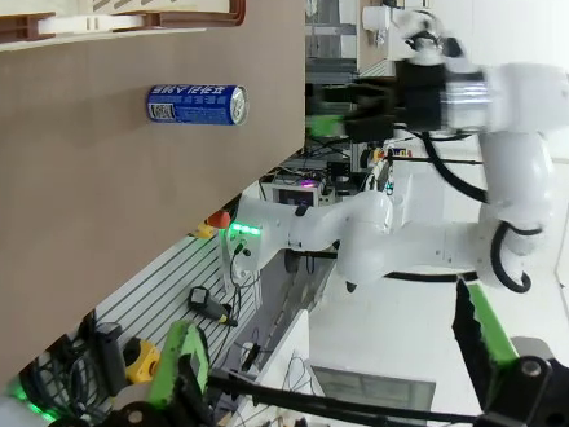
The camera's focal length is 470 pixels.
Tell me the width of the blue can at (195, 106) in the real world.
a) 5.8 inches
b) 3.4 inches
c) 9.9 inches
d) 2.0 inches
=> d) 2.0 inches
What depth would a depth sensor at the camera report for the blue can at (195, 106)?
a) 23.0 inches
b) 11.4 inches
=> a) 23.0 inches
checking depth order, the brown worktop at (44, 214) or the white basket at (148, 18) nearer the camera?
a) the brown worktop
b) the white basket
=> b) the white basket
